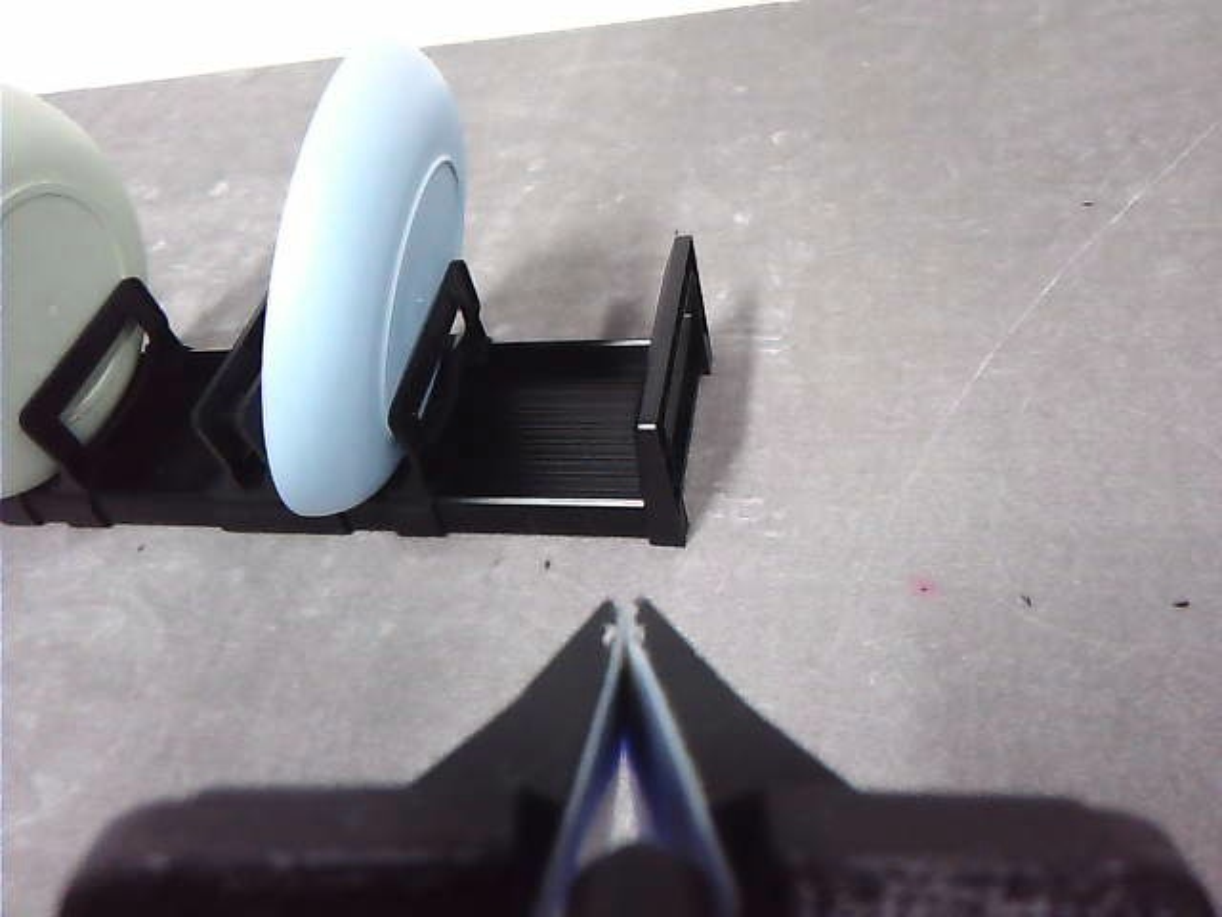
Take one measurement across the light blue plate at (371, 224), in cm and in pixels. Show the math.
True span ~ 18.2 cm
Opposite edges: (312, 514), (410, 49)
Span in pixels = sqrt((410 - 312)**2 + (514 - 49)**2) = 475 px
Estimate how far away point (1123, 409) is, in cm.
37.7
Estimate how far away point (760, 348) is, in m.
0.446
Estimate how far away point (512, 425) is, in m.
0.436
